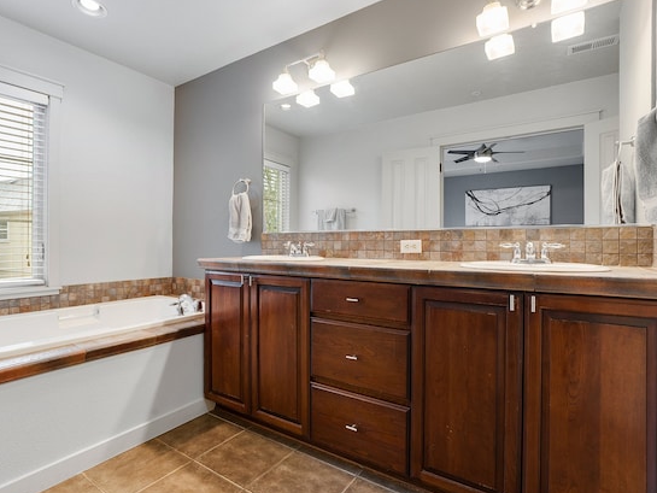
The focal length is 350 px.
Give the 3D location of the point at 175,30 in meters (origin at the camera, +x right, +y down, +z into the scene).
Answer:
(-1.05, -1.48, 2.39)

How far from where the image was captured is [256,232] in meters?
2.73

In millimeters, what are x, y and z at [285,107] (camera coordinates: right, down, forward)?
(-318, -1012, 2563)

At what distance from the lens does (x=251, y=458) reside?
184cm

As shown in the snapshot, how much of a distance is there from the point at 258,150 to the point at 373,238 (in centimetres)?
117

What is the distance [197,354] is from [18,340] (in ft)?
3.86

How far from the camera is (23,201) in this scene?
7.87 ft

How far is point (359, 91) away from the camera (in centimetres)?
227

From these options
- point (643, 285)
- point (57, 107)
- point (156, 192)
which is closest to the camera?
point (643, 285)

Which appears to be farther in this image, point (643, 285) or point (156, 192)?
point (156, 192)

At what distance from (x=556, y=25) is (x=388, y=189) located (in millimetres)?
1104

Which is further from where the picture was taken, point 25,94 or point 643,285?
point 25,94

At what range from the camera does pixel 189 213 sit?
3.15 metres

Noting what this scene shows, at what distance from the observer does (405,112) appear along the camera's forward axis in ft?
7.00

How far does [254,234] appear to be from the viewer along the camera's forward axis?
2739 mm

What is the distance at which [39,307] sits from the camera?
7.94ft

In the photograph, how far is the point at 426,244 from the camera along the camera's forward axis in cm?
205

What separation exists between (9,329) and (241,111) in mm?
2194

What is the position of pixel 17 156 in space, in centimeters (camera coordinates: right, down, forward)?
(-213, -62, 236)

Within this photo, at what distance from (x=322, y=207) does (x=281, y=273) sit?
0.74m

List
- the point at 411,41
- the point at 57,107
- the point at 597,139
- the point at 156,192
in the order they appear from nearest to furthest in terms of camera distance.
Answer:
the point at 597,139 < the point at 411,41 < the point at 57,107 < the point at 156,192

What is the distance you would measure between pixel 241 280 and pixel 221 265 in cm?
18

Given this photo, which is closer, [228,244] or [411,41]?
[411,41]
